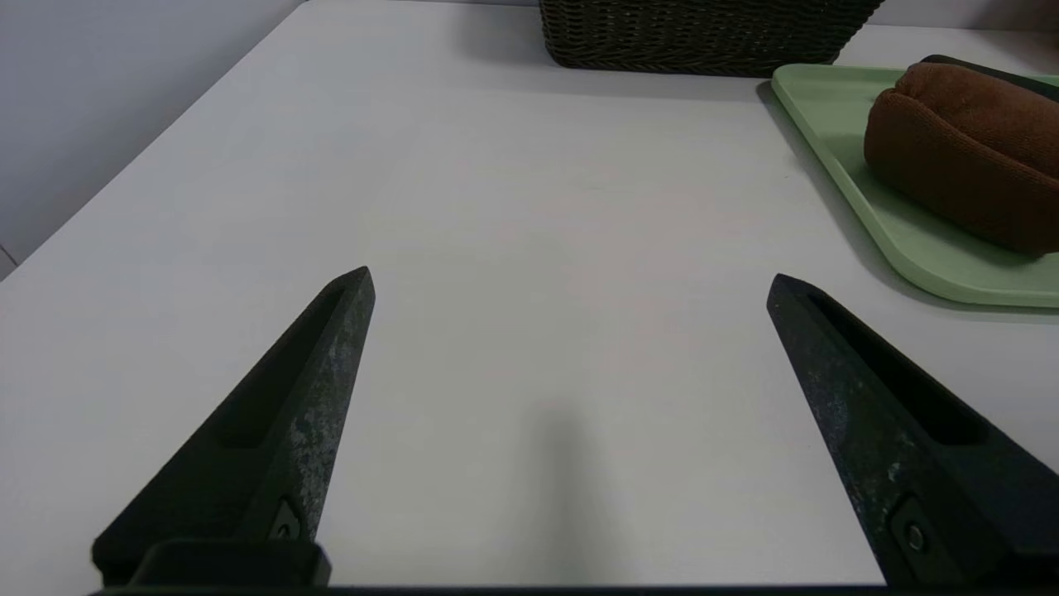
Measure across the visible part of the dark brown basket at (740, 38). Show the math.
Physical size ≈ 22.9 cm
Opposite edges: (546, 38), (849, 38)
Apparent size = 849 − 546 = 303 px
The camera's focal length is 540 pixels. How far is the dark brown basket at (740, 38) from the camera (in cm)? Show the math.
Distance = focal length × physical size ÷ apparent size = 540 × 22.9 ÷ 303 = 40.8 cm
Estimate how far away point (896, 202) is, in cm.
30.2
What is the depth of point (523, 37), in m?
0.477
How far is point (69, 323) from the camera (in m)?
0.223
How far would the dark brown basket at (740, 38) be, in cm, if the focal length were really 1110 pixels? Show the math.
Distance = focal length × physical size ÷ apparent size = 1110 × 22.9 ÷ 303 = 83.9 cm
